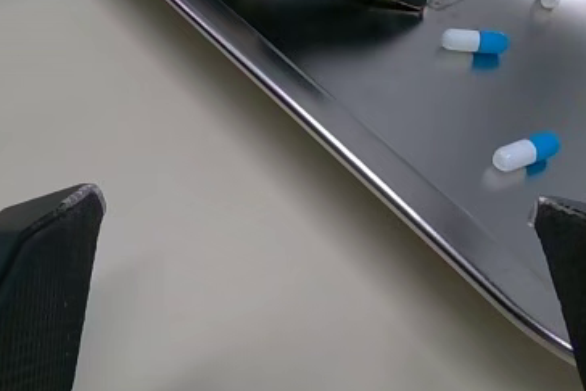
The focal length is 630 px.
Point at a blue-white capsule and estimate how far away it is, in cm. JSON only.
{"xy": [467, 41], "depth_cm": 21.3}
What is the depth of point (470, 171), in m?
0.172
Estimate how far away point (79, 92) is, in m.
0.177
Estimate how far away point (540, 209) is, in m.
0.104
